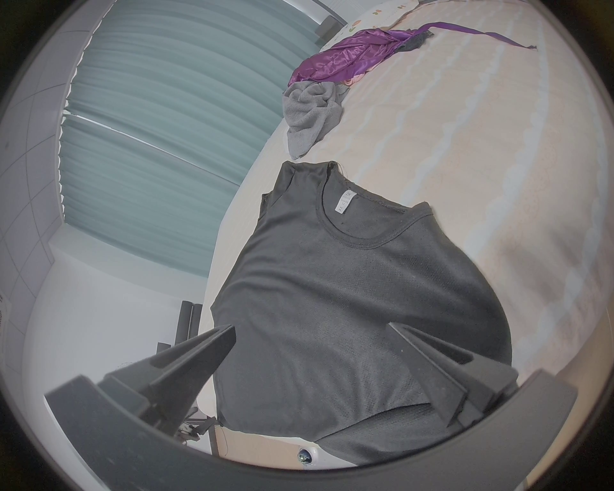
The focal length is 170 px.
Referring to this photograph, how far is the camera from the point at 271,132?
1.31 m

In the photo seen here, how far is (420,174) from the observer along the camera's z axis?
136 millimetres

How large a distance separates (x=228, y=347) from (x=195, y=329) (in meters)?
2.42

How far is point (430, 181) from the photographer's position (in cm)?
12.6

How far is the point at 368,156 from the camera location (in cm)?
20.2

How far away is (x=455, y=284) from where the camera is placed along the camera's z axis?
3.42 inches

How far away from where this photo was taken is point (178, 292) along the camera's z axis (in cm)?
197.9

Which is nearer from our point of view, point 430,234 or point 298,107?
point 430,234

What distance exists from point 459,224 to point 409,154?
98mm

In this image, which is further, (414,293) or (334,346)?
(334,346)

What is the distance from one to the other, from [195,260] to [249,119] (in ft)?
6.43

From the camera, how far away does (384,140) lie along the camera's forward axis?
18.7 centimetres

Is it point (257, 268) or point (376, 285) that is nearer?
point (376, 285)

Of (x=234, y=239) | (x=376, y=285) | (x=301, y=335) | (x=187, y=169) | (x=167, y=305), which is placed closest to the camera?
(x=376, y=285)

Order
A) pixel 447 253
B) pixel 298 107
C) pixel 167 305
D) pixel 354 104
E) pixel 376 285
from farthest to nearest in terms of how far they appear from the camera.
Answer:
pixel 167 305
pixel 298 107
pixel 354 104
pixel 376 285
pixel 447 253

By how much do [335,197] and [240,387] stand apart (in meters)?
0.37

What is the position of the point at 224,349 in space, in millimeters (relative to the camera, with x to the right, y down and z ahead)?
(-46, 58, 77)

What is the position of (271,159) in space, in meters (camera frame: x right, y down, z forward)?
(-0.157, -0.380, 0.676)

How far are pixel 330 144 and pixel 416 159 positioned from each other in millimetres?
196

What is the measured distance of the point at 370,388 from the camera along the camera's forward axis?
0.331ft

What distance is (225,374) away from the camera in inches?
12.12

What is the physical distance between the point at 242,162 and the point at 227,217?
0.62 metres

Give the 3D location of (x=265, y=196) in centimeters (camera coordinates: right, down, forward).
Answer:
(-11.3, -13.4, 44.1)
